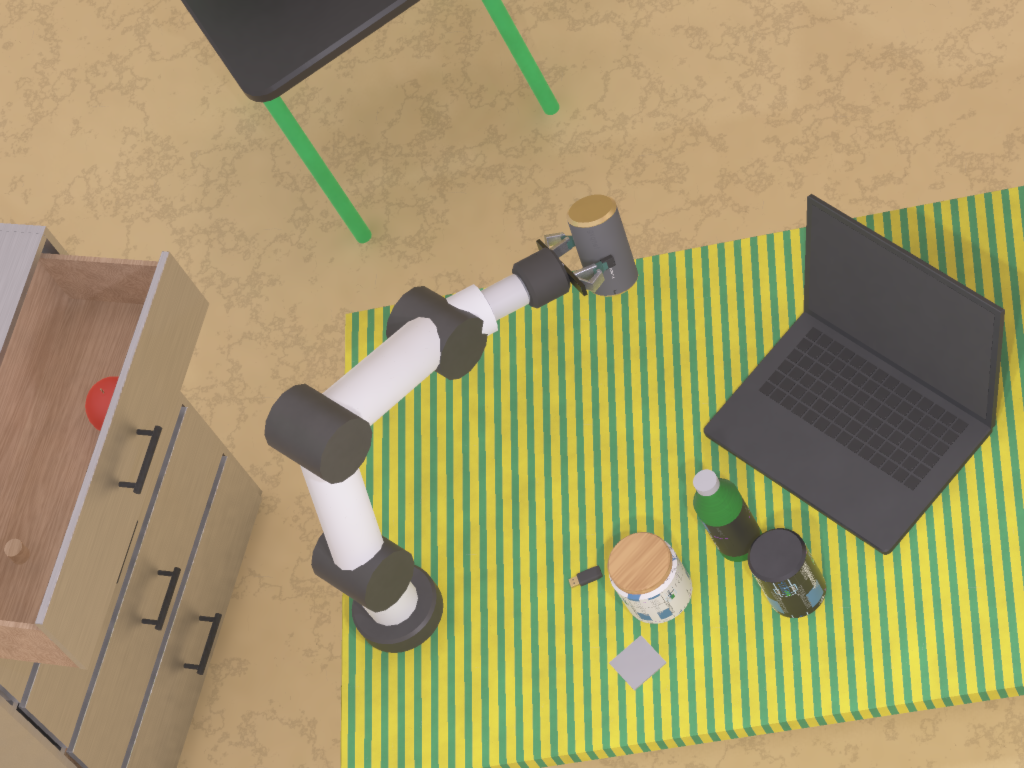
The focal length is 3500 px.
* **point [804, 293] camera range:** 4.5 m.
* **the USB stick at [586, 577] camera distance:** 4.5 m.
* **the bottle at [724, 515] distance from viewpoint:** 4.3 m.
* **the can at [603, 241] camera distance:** 4.5 m.
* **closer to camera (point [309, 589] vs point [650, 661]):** Point [650, 661].
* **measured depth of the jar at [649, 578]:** 4.3 m.
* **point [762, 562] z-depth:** 4.3 m.
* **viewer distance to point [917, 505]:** 4.4 m.
